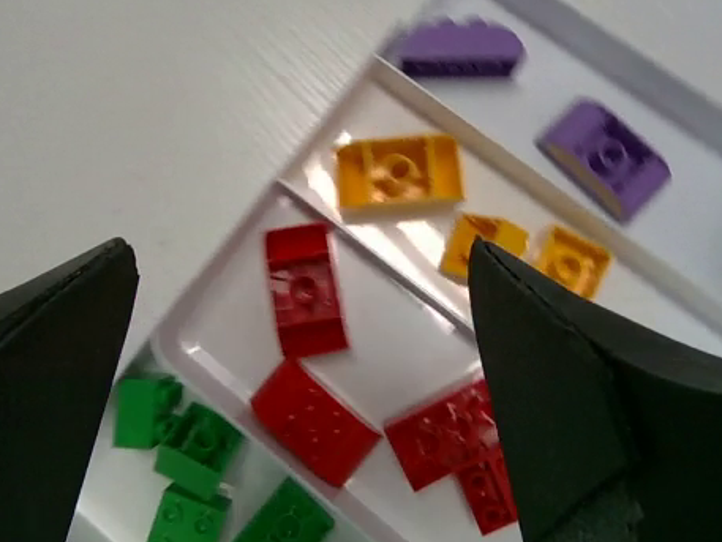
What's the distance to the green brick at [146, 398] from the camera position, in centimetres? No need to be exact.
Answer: The depth is 29 centimetres.
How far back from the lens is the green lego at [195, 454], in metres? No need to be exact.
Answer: Estimated at 0.29 metres.
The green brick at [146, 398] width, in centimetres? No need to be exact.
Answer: Around 3 centimetres, I'd say.
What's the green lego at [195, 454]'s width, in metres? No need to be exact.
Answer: About 0.03 metres across.
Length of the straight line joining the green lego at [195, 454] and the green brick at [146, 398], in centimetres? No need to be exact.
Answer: About 4 centimetres.
